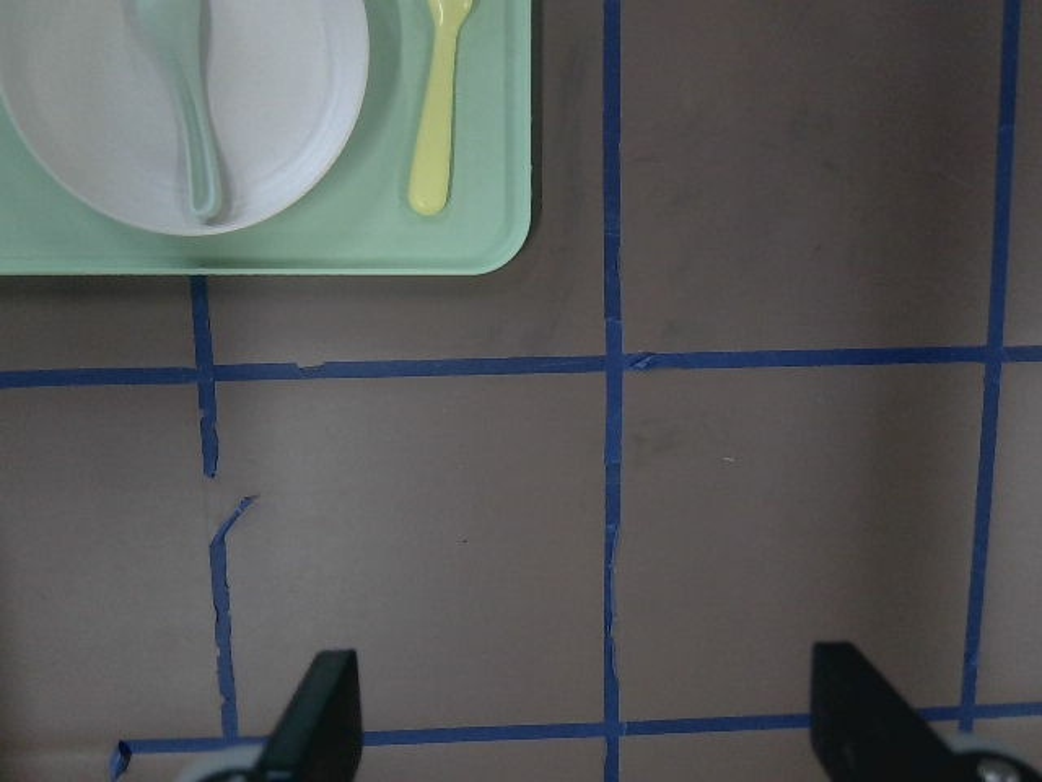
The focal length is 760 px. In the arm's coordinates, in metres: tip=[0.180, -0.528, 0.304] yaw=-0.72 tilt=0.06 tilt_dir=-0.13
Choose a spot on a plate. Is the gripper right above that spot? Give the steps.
Plate: at (277, 114)
Where the gripper would land: (525, 452)
Error right in the picture ~ -0.135 m
Error up in the picture ~ 0.199 m
Picture right, in the arm's axes = (cos(yaw), sin(yaw)) = (cos(-0.72), sin(-0.72)) = (0.752, -0.659)
Picture up, in the arm's axes = (-sin(yaw), cos(yaw)) = (0.659, 0.752)
Move = error right * picture right + error up * picture up = -0.135 * (0.752, -0.659) + 0.199 * (0.659, 0.752) = (0.030, 0.239) m
New position = tip + move = (0.180, -0.528) + (0.030, 0.239) = (0.210, -0.289) m
Distance to move = sqrt(0.030**2 + 0.239**2) = 0.241 m
Lined up (within 0.02 m)? 0.241 >= 0.02, so no
